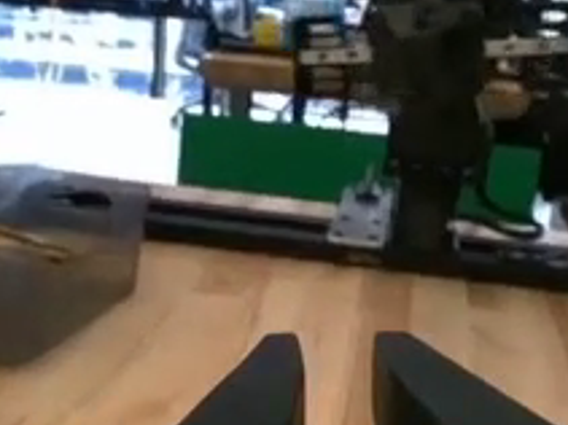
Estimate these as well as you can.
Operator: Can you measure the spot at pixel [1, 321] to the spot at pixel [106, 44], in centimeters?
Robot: 374.2
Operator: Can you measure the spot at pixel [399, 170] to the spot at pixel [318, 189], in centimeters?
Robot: 118.1
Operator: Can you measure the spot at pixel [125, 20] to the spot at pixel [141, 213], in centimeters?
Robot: 356.9
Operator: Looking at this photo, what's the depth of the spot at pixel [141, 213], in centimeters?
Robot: 69.2
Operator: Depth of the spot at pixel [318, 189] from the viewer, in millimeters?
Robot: 1947
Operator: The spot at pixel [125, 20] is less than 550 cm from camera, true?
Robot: Yes
